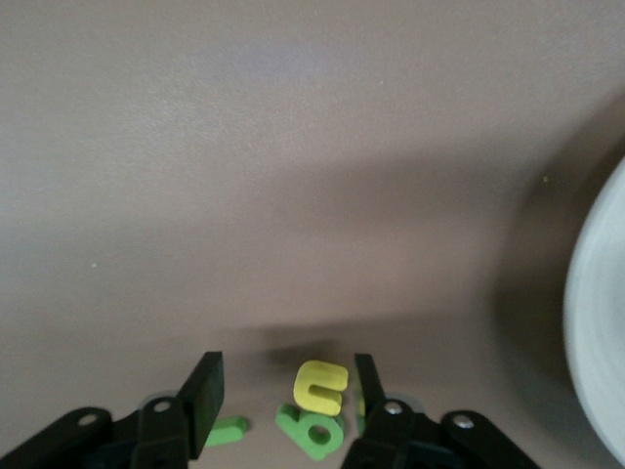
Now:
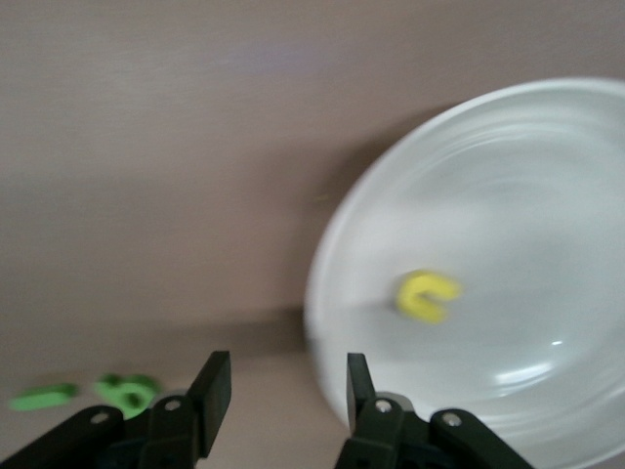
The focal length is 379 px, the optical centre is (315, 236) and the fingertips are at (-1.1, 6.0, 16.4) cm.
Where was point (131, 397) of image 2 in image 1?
[312, 429]
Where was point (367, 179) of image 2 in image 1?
out of view
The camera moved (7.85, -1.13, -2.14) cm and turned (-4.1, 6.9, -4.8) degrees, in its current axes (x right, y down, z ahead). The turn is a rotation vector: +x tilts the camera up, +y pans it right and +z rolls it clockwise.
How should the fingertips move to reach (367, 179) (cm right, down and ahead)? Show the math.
Match in image 1: out of view, so can't triangulate
Estimated depth ≈ 15.3 cm
Right of the camera = (x - centre x) · depth / focal length = (367 - 315) · 15.3 / 379 = 2.1 cm
Down from the camera = (y - centre y) · depth / focal length = (179 - 236) · 15.3 / 379 = -2.3 cm
Offset = (right, down, depth) - fingertips = (2.1, -2.3, 15.3) - (-1.1, 6.0, 16.4) = (3.2, -8.3, -1.1) cm
Between the fingers? no
